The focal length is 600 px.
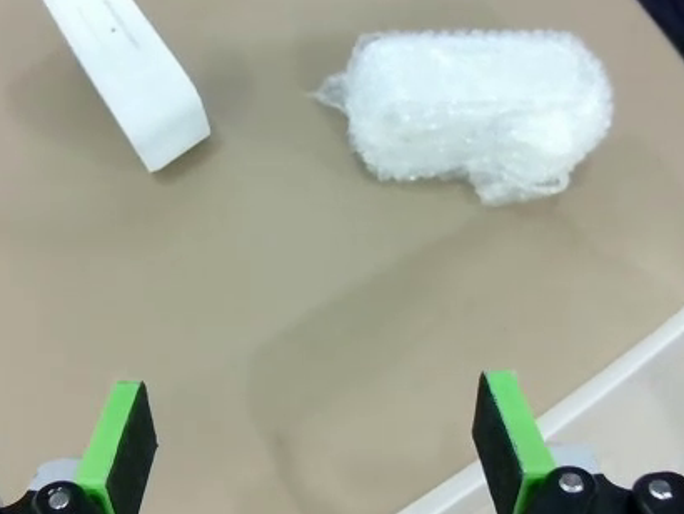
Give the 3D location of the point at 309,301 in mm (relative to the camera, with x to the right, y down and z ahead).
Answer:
(-20, 27, 370)

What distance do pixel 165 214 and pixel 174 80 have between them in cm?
9.1

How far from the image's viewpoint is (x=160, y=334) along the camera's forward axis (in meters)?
0.361

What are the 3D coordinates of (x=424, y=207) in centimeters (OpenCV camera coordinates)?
(5.3, -3.1, 38.6)

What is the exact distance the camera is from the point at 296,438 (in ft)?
1.152

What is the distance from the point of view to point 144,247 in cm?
37.2

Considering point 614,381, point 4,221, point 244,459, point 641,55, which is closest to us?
point 614,381

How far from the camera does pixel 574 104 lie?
1.043 ft

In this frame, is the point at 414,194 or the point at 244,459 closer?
the point at 244,459

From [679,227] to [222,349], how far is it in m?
0.324

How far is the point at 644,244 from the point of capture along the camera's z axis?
38.7cm

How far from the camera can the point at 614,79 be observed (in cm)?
41.4

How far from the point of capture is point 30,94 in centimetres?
39.2

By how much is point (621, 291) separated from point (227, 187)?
269 millimetres

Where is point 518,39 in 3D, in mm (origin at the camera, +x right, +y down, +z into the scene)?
(104, -125, 328)

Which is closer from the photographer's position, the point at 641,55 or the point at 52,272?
the point at 52,272

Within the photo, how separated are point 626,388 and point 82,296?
35.7 centimetres

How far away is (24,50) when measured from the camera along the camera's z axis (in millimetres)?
400

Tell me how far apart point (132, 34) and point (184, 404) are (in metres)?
0.224

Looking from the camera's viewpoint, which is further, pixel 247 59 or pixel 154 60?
pixel 247 59

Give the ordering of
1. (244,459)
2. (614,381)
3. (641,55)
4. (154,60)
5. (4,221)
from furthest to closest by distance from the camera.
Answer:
1. (641,55)
2. (4,221)
3. (244,459)
4. (154,60)
5. (614,381)

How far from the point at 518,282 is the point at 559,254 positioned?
36mm

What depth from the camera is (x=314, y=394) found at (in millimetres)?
357
